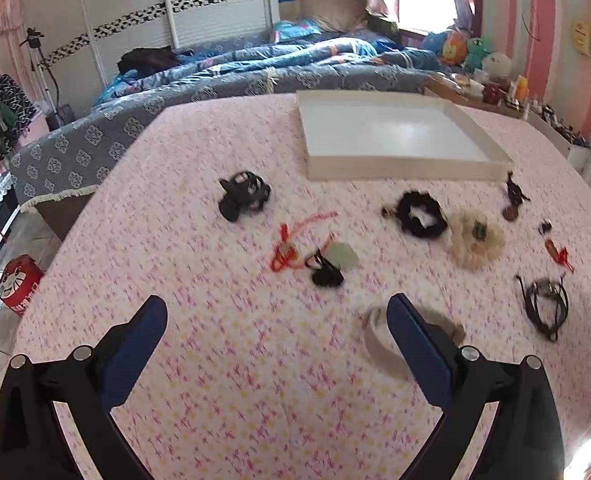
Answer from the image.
[request] I'd like to know how much farther pixel (451, 218) is than pixel (149, 331) from where the camera is.
(a) 5.8 in (b) 9.5 in (c) 3.6 in (d) 2.2 in
[reply] a
[request] I'd like to know how much farther pixel (362, 16) is than pixel (435, 293) from where the camera is.
(a) 61.3 in (b) 106.0 in
[reply] a
[request] I'd like to know how much farther pixel (85, 202) is than pixel (312, 404) from where the camera is.
(a) 29.2 in (b) 7.6 in (c) 3.8 in (d) 14.9 in
[reply] a
[request] How far from the camera would you say pixel (463, 411) is?
(a) 3.6 in (b) 1.9 in
[reply] b
[request] Say how far pixel (435, 293) is from pixel (85, 202).
(a) 50.0 in (b) 13.2 in (c) 25.7 in
[reply] a
[request] Measure how far pixel (312, 404) and pixel (149, 331) are from each other.
(a) 2.4 in (b) 5.0 in (c) 3.4 in (d) 7.2 in
[reply] b
